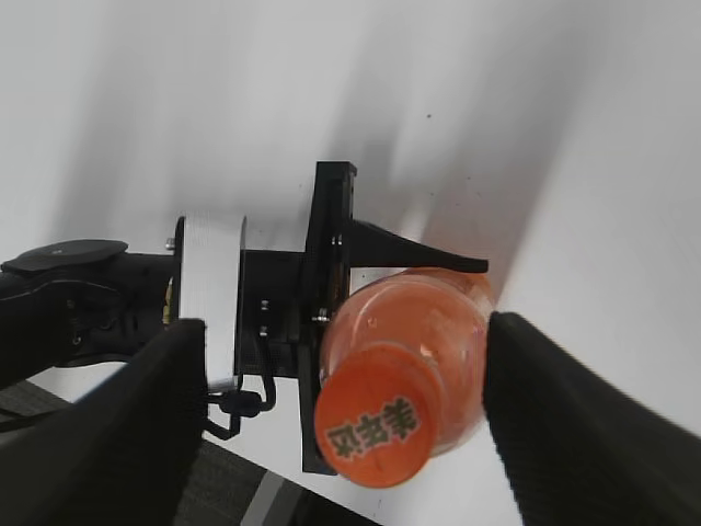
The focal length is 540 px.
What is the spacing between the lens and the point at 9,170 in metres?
0.471

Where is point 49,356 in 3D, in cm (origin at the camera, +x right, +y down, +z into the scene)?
(-15.0, 5.7, 26.9)

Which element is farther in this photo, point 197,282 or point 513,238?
point 513,238

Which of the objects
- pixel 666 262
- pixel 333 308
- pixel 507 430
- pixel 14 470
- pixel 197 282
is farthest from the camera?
pixel 666 262

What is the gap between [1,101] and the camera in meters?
0.467

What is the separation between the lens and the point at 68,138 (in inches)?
17.64

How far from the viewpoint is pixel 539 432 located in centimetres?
9.2

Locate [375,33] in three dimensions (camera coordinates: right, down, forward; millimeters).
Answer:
(14, -139, 358)

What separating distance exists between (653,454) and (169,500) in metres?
0.080

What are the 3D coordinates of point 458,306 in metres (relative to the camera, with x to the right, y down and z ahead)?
(0.033, 0.020, 0.171)

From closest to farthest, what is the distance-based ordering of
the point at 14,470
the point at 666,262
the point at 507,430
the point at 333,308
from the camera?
the point at 14,470, the point at 507,430, the point at 333,308, the point at 666,262

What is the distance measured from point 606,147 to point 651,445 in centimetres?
28.3

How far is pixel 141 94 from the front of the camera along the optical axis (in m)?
0.422

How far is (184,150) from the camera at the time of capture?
0.414 meters

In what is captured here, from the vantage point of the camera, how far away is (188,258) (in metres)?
0.206

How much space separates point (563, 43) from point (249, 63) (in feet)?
0.694

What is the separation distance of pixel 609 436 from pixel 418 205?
29.0 cm

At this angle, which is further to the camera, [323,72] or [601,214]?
[323,72]

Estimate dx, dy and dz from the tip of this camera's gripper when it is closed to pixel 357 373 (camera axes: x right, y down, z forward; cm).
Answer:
(0.2, 0.6, 0.9)

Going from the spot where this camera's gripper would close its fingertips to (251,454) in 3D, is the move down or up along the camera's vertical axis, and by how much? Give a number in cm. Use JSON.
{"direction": "down", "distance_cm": 13.6}

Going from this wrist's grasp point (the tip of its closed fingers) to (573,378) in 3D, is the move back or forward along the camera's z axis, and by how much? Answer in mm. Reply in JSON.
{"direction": "back", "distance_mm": 32}

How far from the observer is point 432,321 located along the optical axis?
0.161 m

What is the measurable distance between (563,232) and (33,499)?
318 millimetres

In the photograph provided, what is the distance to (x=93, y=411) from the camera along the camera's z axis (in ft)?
0.266

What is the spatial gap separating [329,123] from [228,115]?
0.080 m

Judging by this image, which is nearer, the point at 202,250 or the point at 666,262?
the point at 202,250

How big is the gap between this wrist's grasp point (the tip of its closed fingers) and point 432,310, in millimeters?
51
